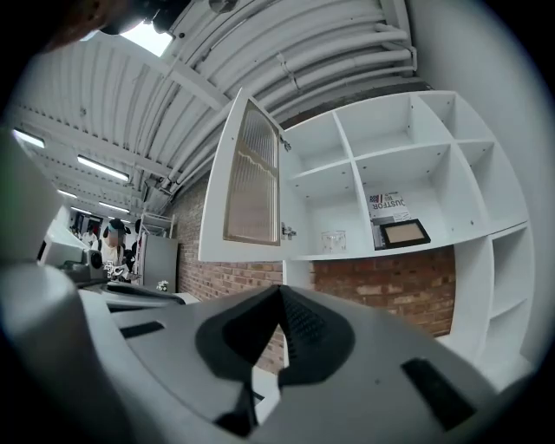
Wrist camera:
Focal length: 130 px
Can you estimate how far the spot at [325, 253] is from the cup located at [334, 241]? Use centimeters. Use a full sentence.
The real-world distance between the cup located at [334, 241] and the spot at [325, 253] is approximately 7.4 cm.
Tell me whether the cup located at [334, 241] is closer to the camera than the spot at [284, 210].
No.
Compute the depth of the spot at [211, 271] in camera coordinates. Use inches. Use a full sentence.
The spot at [211, 271] lies at roughly 49.3 in from the camera.
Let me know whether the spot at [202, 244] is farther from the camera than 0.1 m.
Yes.
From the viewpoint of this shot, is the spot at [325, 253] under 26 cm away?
No.
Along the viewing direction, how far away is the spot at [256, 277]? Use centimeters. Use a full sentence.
The depth of the spot at [256, 277] is 91.8 cm.
